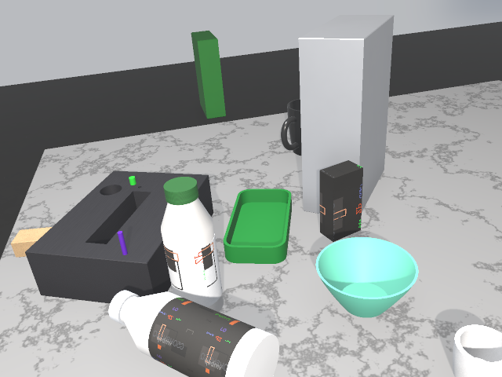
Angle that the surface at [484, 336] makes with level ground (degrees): 88
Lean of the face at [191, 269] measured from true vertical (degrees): 0
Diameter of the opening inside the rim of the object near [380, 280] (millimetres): 90
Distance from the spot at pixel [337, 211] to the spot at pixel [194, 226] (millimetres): 198
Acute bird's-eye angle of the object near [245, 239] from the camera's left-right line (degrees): 82
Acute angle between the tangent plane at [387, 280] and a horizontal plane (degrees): 59
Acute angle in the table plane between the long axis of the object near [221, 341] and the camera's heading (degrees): 55
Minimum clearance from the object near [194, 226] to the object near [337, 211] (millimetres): 154
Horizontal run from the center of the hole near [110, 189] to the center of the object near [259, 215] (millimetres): 190
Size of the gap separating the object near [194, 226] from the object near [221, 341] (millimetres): 8
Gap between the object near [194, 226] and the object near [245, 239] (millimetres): 49
